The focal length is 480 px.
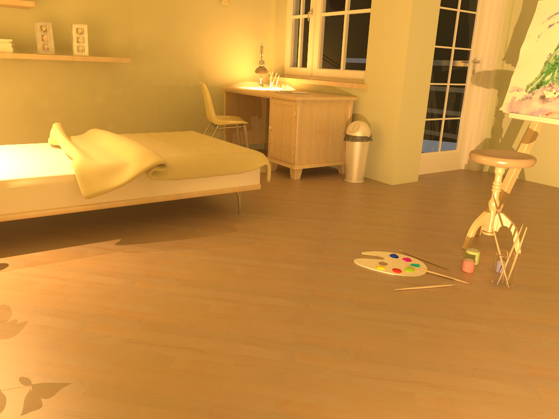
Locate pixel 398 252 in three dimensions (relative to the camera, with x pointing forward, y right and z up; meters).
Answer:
(2.71, 0.67, -0.24)

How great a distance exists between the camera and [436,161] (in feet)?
15.8

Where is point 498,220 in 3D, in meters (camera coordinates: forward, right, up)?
(2.80, 1.27, -0.06)

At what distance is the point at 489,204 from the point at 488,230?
6.1 inches

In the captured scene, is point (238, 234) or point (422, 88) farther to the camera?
point (422, 88)

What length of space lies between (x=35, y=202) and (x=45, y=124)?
223 cm

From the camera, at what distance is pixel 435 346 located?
5.91 feet

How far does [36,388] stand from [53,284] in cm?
76

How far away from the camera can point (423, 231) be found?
3077 millimetres

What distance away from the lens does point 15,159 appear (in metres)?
2.82

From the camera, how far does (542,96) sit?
9.70 ft

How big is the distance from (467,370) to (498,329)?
362 millimetres

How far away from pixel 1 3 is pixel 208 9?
194 cm

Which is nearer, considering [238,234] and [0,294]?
[0,294]

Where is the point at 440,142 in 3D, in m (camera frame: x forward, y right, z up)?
(4.80, 1.60, 0.67)

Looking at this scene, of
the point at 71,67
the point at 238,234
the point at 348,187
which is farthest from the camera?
the point at 71,67

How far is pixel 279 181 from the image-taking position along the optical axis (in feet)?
13.8

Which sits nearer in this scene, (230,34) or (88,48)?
(88,48)

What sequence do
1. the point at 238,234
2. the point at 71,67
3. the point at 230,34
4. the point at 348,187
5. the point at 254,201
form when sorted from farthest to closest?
the point at 230,34 → the point at 71,67 → the point at 348,187 → the point at 254,201 → the point at 238,234

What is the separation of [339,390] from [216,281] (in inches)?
35.4

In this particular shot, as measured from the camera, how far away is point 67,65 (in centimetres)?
438

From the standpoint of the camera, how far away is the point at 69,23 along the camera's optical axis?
4295 millimetres

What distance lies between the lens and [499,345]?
1827mm
